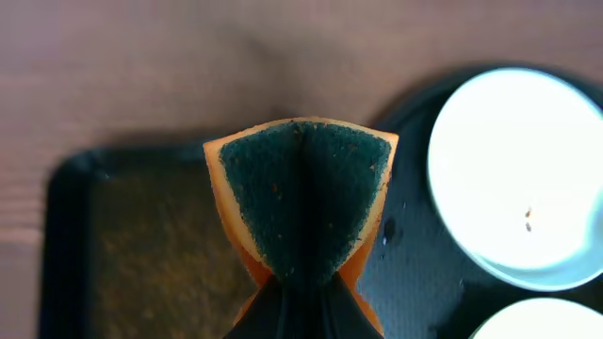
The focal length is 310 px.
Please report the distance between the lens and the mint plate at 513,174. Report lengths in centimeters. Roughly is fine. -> 27
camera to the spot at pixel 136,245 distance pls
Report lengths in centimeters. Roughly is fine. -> 23
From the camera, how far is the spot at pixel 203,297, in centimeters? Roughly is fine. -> 22
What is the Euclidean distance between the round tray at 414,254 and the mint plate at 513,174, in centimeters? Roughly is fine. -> 12
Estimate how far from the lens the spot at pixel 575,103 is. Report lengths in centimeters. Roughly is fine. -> 28
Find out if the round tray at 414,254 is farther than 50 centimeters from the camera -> no
